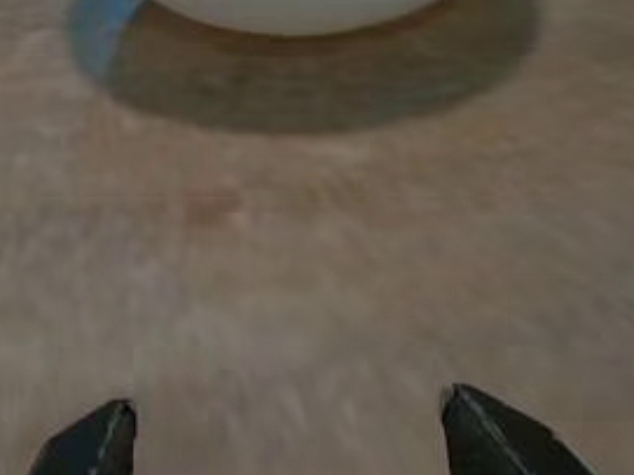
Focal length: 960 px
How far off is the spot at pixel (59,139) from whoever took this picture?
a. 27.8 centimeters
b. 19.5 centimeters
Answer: a
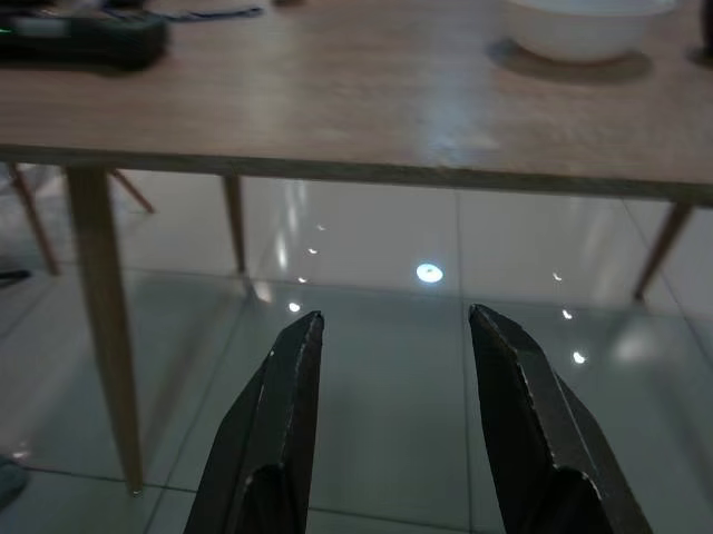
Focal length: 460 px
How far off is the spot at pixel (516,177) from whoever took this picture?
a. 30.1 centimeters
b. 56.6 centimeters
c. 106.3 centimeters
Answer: a
